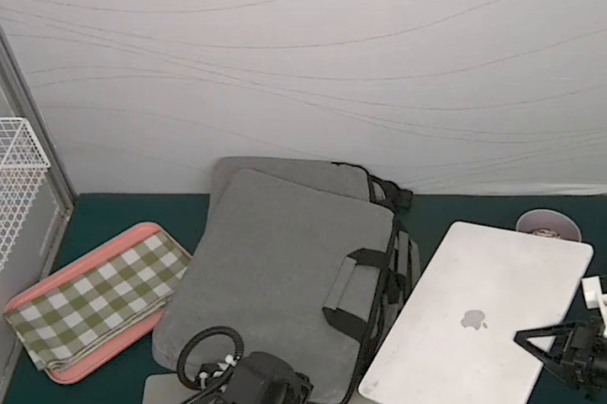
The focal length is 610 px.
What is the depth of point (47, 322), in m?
1.038
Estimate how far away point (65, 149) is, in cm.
116.4
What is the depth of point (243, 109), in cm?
110.5
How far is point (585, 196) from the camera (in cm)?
125.9
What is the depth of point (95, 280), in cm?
109.9
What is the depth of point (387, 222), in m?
1.084
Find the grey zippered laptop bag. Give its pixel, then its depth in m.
(355, 180), 1.160 m
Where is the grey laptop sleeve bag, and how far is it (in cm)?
(319, 279), 98.1 cm
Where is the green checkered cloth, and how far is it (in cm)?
(64, 322), 104.2 cm
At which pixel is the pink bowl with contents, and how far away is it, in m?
(556, 223), 1.143 m
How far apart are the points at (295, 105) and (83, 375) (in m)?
0.578
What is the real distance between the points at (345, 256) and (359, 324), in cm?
12.3
